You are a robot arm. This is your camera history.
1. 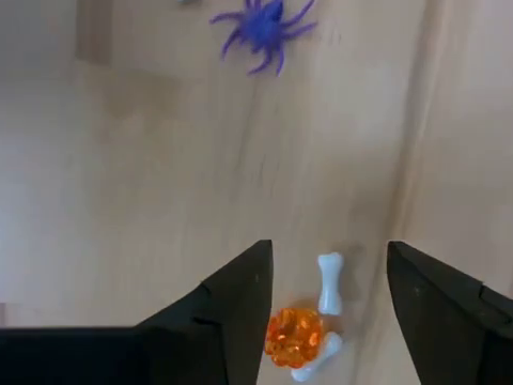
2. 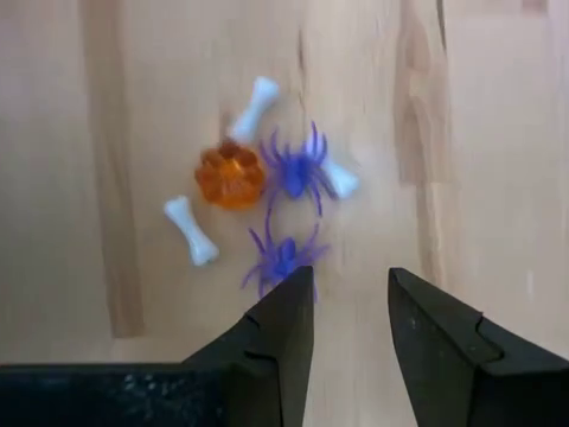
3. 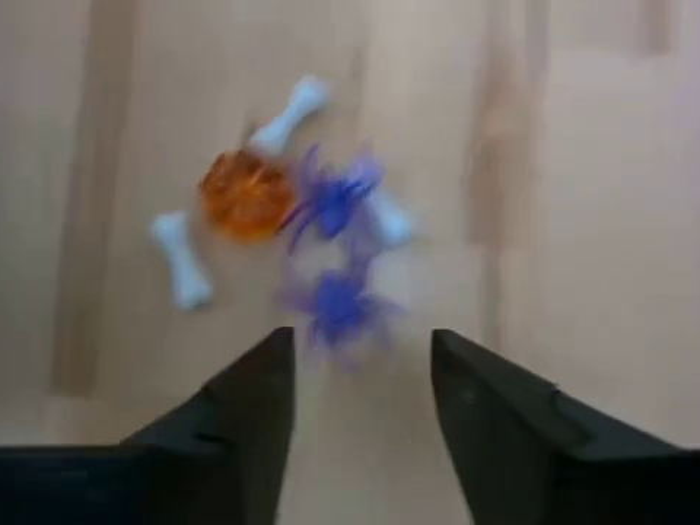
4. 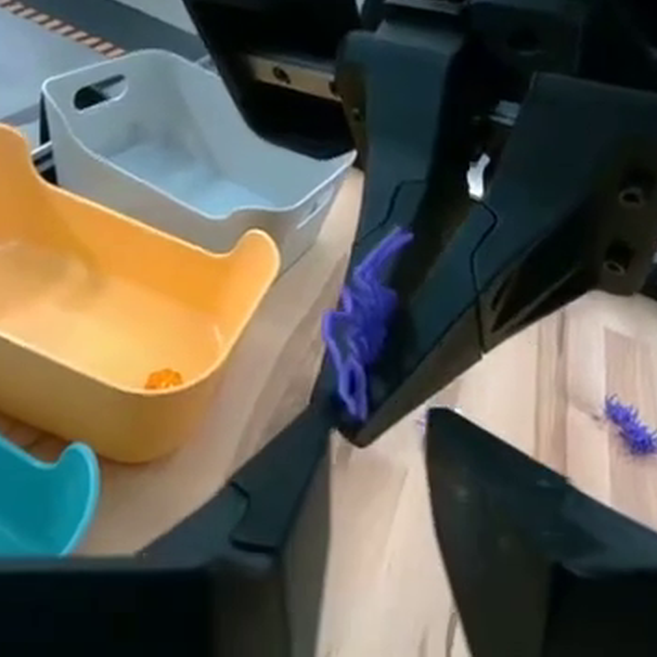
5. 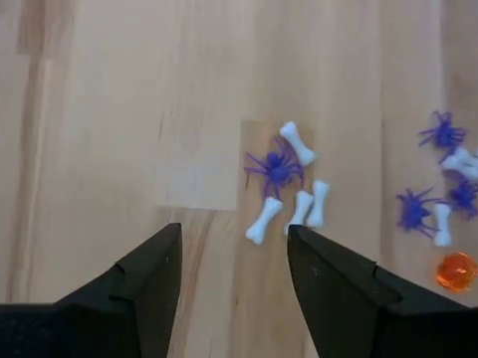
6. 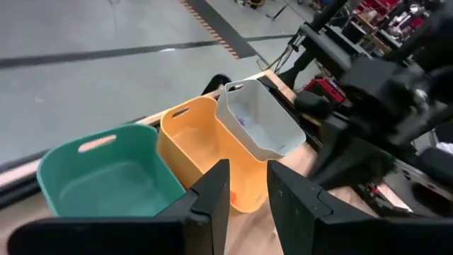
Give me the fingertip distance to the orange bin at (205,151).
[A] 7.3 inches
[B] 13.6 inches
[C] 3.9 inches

B

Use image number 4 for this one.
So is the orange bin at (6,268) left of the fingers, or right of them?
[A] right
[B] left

B

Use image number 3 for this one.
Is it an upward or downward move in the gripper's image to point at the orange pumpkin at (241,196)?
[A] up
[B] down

A

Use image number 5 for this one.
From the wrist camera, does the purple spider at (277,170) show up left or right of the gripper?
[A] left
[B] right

B

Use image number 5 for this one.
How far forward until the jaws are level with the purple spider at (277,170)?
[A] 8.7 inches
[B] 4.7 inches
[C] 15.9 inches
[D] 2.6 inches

D

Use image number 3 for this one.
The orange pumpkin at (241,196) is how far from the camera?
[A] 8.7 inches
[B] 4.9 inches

B

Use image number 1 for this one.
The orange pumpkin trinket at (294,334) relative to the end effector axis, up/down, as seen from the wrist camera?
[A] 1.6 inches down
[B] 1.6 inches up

A

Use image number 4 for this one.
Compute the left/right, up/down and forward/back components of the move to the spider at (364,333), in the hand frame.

0.1 inches to the left, 0.6 inches up, 0.5 inches forward

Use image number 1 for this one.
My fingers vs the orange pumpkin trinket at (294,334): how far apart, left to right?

0.5 inches to the left

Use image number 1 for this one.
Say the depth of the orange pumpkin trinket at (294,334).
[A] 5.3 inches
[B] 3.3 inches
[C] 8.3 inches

A

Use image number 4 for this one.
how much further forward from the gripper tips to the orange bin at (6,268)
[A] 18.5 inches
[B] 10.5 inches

B

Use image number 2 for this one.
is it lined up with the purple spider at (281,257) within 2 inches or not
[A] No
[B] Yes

B

